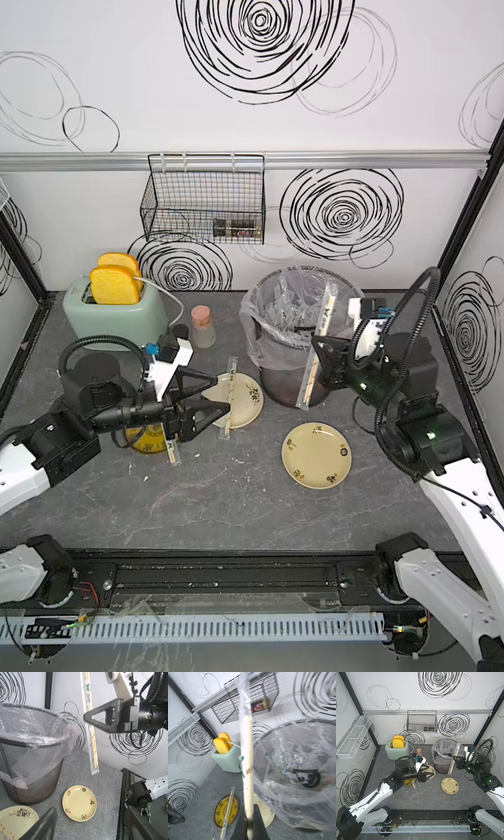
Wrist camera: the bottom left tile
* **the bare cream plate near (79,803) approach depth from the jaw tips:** 22.2 centimetres
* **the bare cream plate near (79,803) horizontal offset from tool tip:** Left by 5.0 centimetres
